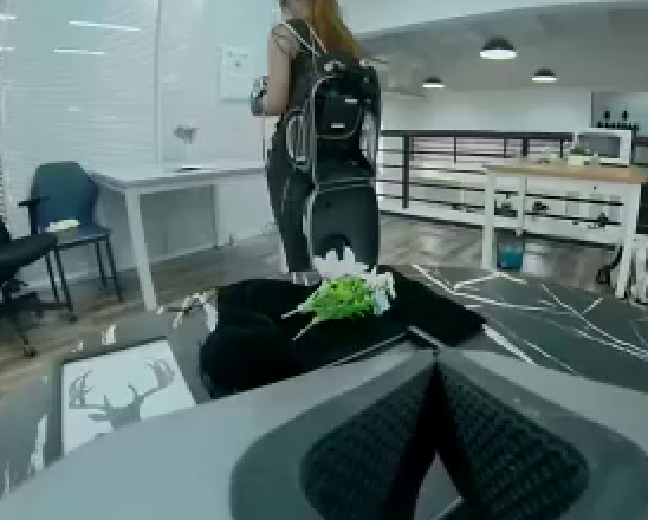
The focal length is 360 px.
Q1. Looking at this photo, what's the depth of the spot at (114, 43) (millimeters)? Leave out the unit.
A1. 2185

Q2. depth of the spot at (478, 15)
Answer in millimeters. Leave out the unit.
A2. 2576

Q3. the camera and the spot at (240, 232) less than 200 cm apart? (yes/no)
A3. no

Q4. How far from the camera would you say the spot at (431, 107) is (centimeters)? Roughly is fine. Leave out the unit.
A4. 492

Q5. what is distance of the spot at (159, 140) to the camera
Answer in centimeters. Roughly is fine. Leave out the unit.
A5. 263

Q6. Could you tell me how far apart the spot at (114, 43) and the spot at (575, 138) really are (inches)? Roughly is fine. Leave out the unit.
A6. 135

